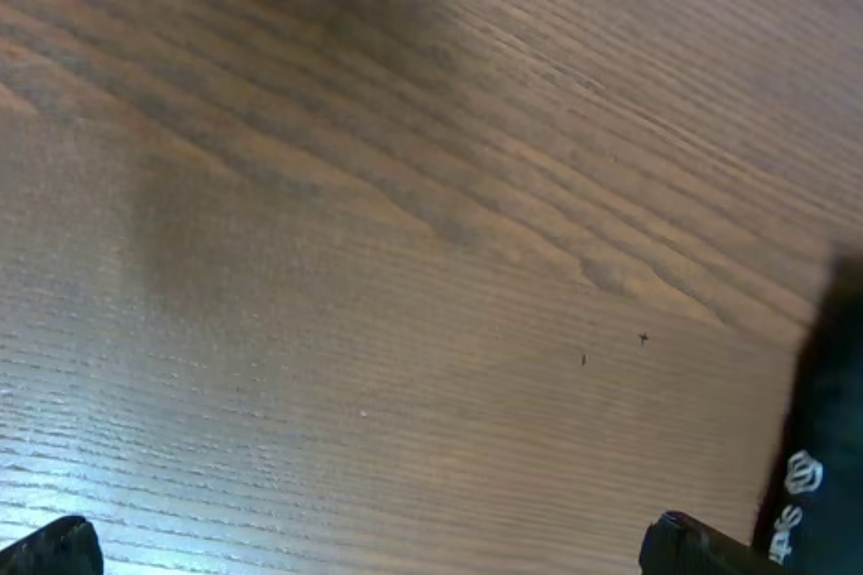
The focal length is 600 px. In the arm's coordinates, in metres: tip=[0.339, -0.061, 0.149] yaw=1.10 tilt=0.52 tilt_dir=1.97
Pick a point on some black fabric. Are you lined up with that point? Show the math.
Black fabric: pixel (860, 527)
Where the gripper would land: (235, 391)
Gap right in the picture ≈ 0.316 m
Gap up in the picture ≈ -0.080 m
Picture right, in the arm's axes = (cos(yaw), sin(yaw)) = (cos(1.10), sin(1.10)) = (0.454, 0.891)
Picture up, in the arm's axes = (-sin(yaw), cos(yaw)) = (-0.891, 0.454)
Move = gap right * picture right + gap up * picture up = 0.316 * (0.454, 0.891) + (-0.080) * (-0.891, 0.454) = (0.215, 0.245) m
New position = tip + move = (0.339, -0.061) + (0.215, 0.245) = (0.554, 0.184) m
Length of the move = sqrt(0.215^2 + 0.245^2) = 0.326 m
Lined up (within 0.02 m)? 0.326 >= 0.02, so no
